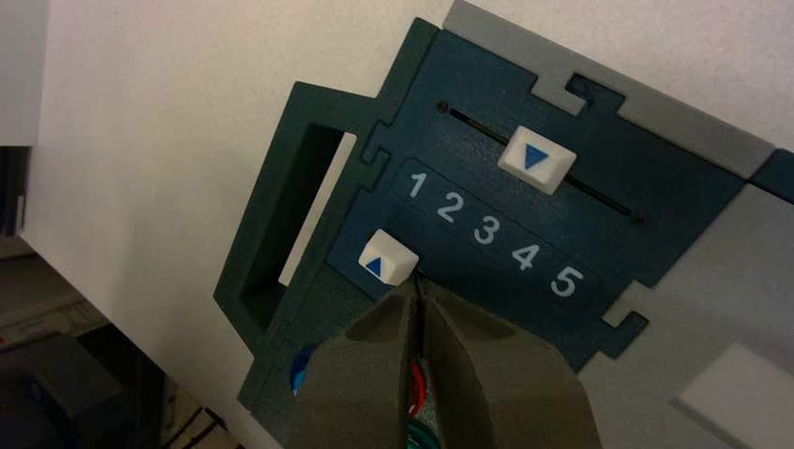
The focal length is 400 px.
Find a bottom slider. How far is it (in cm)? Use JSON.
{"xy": [386, 259], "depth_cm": 13.9}
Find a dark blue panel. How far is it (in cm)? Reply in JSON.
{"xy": [599, 159], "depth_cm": 11.7}
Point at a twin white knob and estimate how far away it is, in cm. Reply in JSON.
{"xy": [536, 157], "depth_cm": 11.0}
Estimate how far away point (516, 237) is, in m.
0.130
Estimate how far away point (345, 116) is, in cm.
15.2
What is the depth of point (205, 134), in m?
0.305
